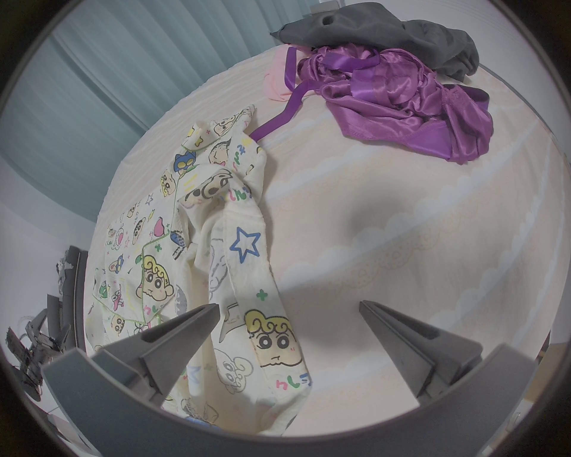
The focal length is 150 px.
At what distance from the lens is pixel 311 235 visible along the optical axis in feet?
0.379

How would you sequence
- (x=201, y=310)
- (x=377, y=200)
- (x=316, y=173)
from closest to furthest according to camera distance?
1. (x=201, y=310)
2. (x=377, y=200)
3. (x=316, y=173)

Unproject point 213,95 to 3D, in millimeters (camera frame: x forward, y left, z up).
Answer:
(379, 236, 440)

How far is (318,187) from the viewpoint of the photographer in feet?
0.419

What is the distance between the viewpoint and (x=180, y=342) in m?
0.051

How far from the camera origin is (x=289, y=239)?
0.393 feet

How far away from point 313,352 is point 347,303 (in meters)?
0.041

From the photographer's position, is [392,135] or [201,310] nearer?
[201,310]

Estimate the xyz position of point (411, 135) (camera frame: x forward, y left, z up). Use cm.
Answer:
(10.4, -11.7, 8.6)

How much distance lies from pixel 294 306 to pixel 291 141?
162 mm

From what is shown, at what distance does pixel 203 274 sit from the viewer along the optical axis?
12.7 cm

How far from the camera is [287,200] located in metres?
0.132

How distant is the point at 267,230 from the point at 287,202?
0.030m

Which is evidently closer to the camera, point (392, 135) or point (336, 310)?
point (336, 310)

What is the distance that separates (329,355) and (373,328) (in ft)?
0.123

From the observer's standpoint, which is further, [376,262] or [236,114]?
[236,114]

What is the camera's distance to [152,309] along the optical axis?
0.429ft

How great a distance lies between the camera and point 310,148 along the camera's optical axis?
0.478 ft

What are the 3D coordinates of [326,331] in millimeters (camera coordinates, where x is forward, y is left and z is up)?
(89, -28, -69)

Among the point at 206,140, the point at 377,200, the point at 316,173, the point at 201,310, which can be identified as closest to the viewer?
the point at 201,310

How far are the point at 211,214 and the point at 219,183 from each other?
29 mm

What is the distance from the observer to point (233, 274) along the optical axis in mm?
110

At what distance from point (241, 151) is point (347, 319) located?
0.173 m
